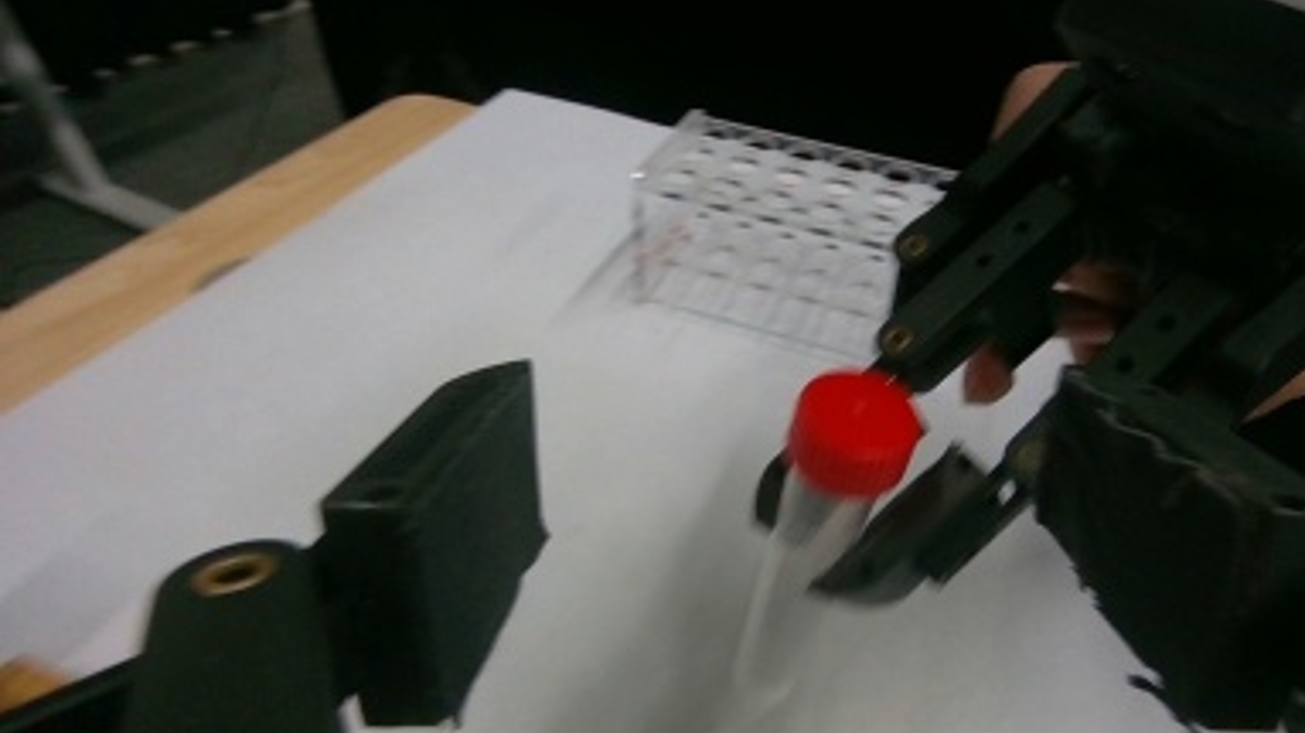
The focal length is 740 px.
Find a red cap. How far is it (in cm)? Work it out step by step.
Location: (856, 431)
Edges: (799, 408), (907, 457)
Apparent size = sqrt((907 - 799)**2 + (457 - 408)**2) = 119 px
True size ~ 1.9 cm
Depth = focal length * true size / apparent size = 740 * 1.9 / 119 = 11.8 cm
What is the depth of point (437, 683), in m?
0.07
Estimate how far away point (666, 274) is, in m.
0.38
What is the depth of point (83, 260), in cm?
132.6
